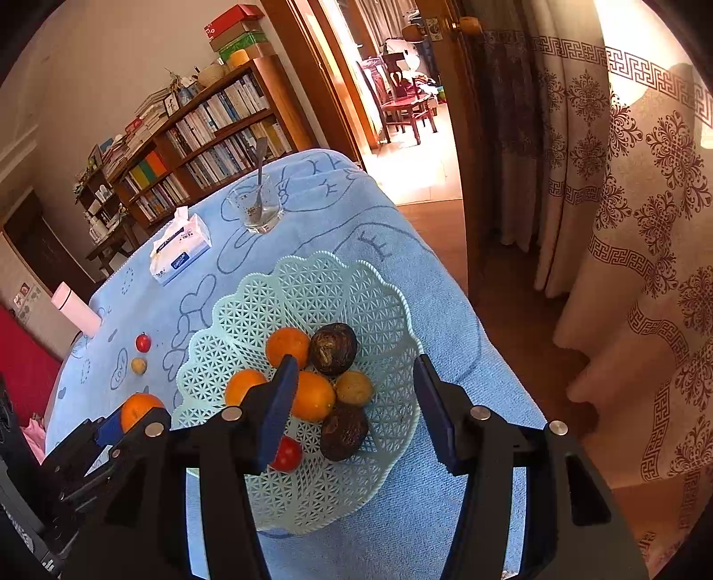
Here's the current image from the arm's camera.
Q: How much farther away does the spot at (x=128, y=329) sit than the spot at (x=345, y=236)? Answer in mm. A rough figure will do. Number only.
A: 80
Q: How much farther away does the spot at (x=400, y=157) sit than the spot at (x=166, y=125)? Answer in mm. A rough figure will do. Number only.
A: 1130
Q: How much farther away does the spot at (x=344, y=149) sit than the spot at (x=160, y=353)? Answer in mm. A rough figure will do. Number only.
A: 995
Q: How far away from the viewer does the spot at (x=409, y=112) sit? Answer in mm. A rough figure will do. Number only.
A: 2064
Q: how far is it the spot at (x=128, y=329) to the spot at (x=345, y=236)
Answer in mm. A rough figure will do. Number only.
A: 444
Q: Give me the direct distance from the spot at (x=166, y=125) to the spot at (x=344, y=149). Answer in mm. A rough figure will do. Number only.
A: 1032
